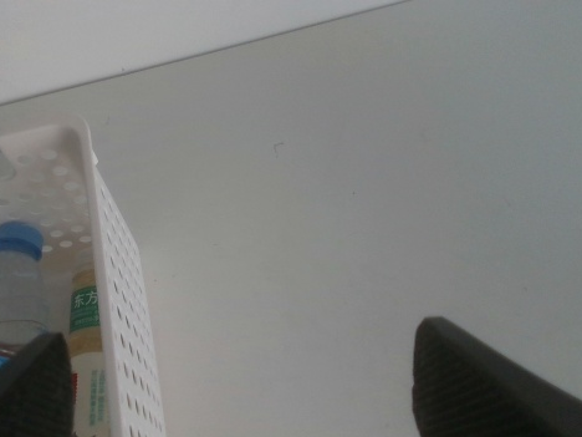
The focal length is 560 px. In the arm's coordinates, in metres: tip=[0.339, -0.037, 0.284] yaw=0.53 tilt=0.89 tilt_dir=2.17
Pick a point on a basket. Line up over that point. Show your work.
Basket: pixel (112, 269)
Spot straight below the gripper: below the picture
Offset right in the picture ~ -0.077 m
Offset up in the picture ~ 0.090 m
Picture right, in the arm's axes = (cos(yaw), sin(yaw)) = (cos(0.53), sin(0.53)) = (0.863, 0.506)
Picture up, in the arm's axes = (-sin(yaw), cos(yaw)) = (-0.506, 0.863)
Move = offset right * picture right + offset up * picture up = -0.077 * (0.863, 0.506) + 0.090 * (-0.506, 0.863) = (-0.112, 0.039) m
Goal = tip + move = (0.339, -0.037) + (-0.112, 0.039) = (0.227, 0.002) m
Distance to move = sqrt((-0.112)**2 + 0.039**2) = 0.119 m
Lined up before moving (within 0.02 m)? 0.119 >= 0.02, so no
